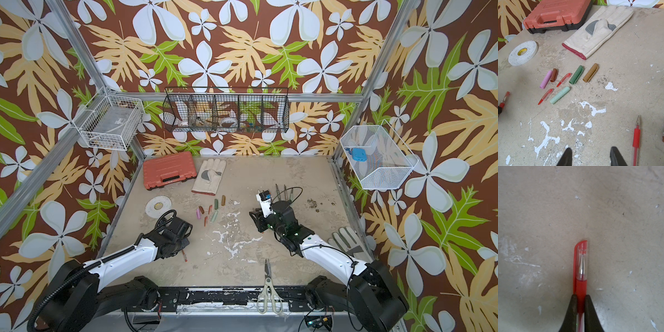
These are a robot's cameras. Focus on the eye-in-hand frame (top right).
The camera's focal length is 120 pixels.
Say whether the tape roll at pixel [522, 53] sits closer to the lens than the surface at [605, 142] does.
Nope

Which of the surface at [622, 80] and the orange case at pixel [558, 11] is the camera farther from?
The orange case at pixel [558, 11]

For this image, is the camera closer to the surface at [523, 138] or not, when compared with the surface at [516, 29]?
Yep

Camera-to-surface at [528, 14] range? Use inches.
26.4 inches

